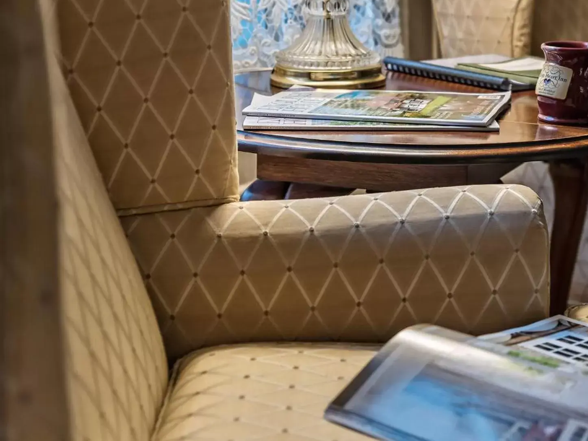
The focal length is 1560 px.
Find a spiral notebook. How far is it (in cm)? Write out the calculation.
Location: (453, 74)
Endpoints: (382, 63), (533, 87)
Span in the image = √((533 − 382)² + (87 − 63)²) = 153 px
Actual span ≈ 22.2 cm
Depth = focal length × actual span / span in the image = 1560 × 22.2 / 153 = 226.4 cm
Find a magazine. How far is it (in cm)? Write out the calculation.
Location: (384, 106)
Endpoints: (250, 104), (503, 108)
Span in the image = √((503 − 250)² + (108 − 104)²) = 253 px
Actual span ≈ 32.9 cm
Depth = focal length × actual span / span in the image = 1560 × 32.9 / 253 = 202.9 cm
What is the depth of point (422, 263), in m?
1.754
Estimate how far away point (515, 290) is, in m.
1.760
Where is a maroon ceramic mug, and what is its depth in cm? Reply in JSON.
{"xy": [576, 83], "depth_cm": 200.4}
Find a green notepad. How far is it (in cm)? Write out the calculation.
Location: (510, 68)
Endpoints: (456, 66), (541, 69)
Span in the image = √((541 − 456)² + (69 − 66)²) = 85 px
Actual span ≈ 12.5 cm
Depth = focal length × actual span / span in the image = 1560 × 12.5 / 85 = 229.4 cm
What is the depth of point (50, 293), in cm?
123.6
